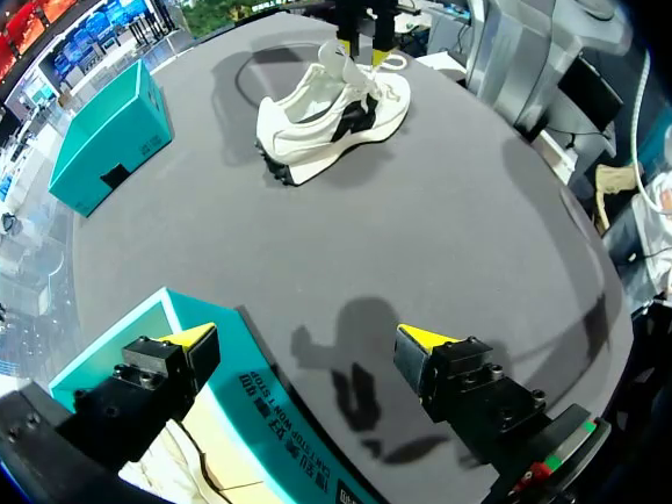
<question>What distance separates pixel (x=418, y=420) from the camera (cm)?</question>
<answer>23.2 centimeters</answer>
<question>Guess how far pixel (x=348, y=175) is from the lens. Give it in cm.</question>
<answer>34.1 centimeters</answer>
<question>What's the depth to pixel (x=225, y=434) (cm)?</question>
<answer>22.4 centimeters</answer>
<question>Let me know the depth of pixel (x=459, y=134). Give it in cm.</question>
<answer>36.5 centimeters</answer>
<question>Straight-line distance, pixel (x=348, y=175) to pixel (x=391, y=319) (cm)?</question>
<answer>20.5 centimeters</answer>
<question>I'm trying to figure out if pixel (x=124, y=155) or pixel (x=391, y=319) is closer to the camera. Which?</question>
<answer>pixel (x=391, y=319)</answer>
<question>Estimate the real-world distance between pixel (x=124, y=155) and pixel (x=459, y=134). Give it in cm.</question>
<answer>65.5 centimeters</answer>
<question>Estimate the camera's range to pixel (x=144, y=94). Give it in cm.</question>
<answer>30.0 centimeters</answer>
